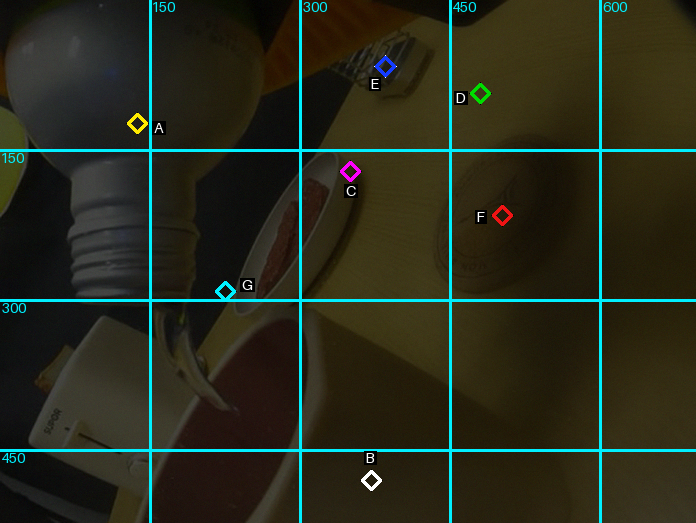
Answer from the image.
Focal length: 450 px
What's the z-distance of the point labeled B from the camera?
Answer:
approx. 72 millimetres
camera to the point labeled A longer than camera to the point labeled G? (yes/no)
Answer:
no
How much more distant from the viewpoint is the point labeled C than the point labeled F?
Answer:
approx. 171 millimetres
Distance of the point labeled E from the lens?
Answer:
approx. 391 millimetres
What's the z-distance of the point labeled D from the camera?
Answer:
approx. 286 millimetres
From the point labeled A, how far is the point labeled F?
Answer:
approx. 177 millimetres
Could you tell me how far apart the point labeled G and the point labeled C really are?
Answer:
approx. 423 millimetres
